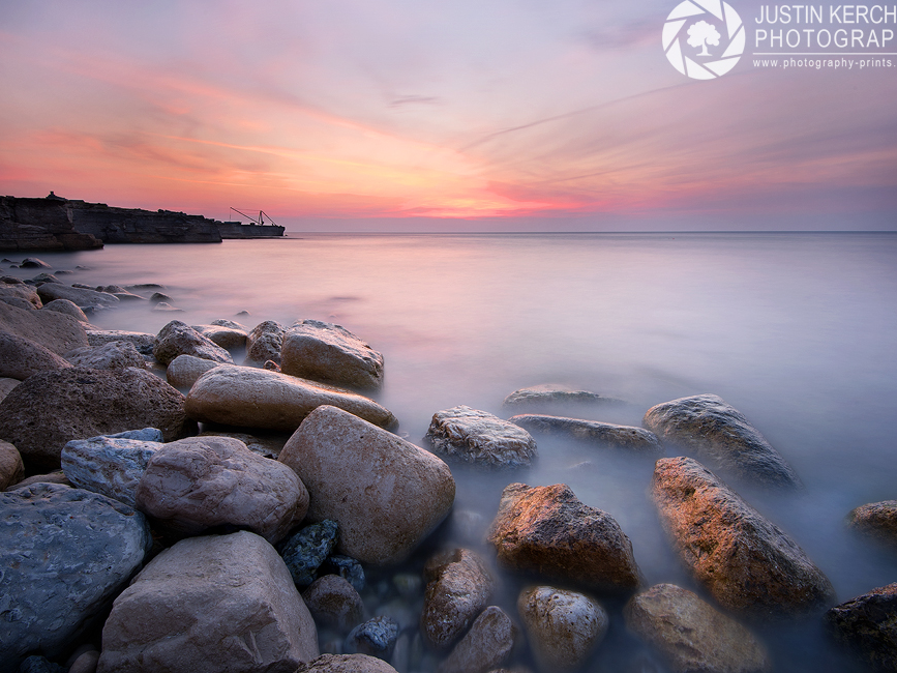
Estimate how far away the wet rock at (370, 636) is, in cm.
175.3
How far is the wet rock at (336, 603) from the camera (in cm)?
184.2
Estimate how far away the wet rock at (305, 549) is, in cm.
197.9
